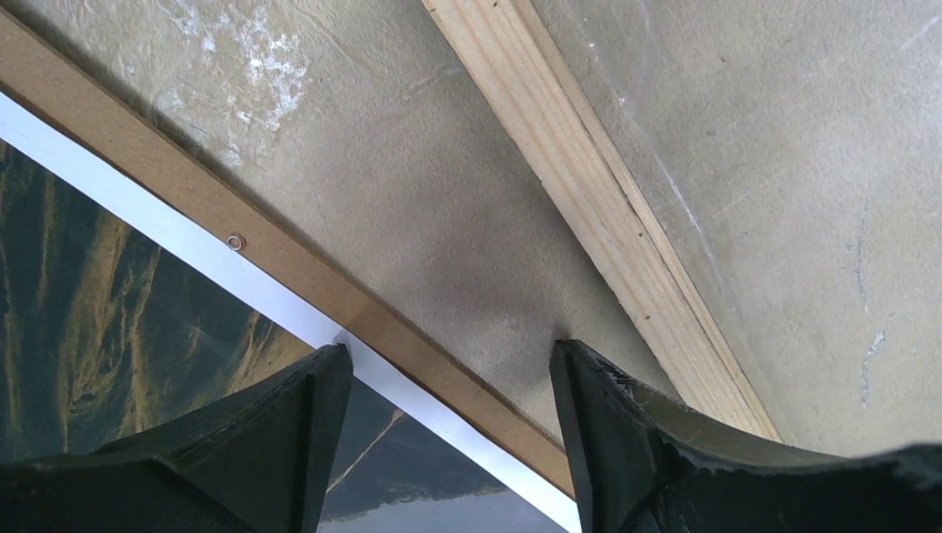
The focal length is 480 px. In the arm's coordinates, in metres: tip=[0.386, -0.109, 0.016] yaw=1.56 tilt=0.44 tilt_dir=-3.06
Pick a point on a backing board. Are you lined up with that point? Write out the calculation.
Backing board: pixel (278, 261)
Going straight down, the gripper lands at: (453, 346)
Error right in the image ~ -0.050 m
Error up in the image ~ 0.029 m
Image right, in the arm's axes = (cos(yaw), sin(yaw)) = (cos(1.56), sin(1.56)) = (0.011, 1.000)
Image up, in the arm's axes = (-sin(yaw), cos(yaw)) = (-1.000, 0.011)
Move = error right * image right + error up * image up = -0.050 * (0.011, 1.000) + 0.029 * (-1.000, 0.011) = (-0.030, -0.050) m
New position = tip + move = (0.386, -0.109) + (-0.030, -0.050) = (0.356, -0.159) m
Distance to move = sqrt((-0.030)**2 + (-0.050)**2) = 0.058 m
Lined up (within 0.02 m)? 0.058 >= 0.02, so no
